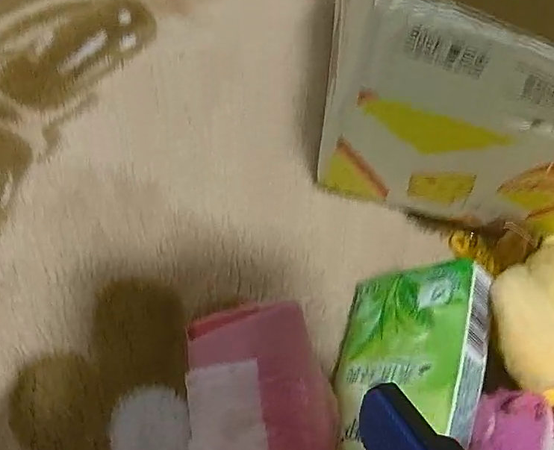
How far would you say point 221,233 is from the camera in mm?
193

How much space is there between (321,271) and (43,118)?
15.9 centimetres

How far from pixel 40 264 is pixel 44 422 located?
0.07m

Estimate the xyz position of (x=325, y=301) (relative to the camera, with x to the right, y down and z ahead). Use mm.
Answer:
(20, 31, 185)

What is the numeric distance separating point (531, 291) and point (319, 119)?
0.426 feet

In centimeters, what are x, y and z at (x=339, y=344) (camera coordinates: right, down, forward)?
(2.6, 4.6, 17.7)

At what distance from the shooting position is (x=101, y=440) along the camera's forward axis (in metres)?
0.14

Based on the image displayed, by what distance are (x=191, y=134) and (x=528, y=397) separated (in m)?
0.18

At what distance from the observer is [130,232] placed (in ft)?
0.61

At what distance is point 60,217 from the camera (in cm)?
18.7

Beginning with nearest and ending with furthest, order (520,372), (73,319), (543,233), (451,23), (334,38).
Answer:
(451,23) < (520,372) < (73,319) < (543,233) < (334,38)

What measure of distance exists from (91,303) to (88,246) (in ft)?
0.09

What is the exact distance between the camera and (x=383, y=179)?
0.625 feet

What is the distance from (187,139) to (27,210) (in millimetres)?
82

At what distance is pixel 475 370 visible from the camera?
136 millimetres

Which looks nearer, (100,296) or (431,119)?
(431,119)

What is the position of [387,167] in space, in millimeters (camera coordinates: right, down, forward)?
(45, -23, 182)

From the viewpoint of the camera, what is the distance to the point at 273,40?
25.1 cm

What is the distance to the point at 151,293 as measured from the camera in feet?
0.58

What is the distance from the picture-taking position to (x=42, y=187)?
0.19 meters

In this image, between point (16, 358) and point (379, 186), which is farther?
point (379, 186)

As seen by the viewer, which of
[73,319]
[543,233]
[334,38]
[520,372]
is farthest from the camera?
[334,38]

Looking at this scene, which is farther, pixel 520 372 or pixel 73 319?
pixel 73 319
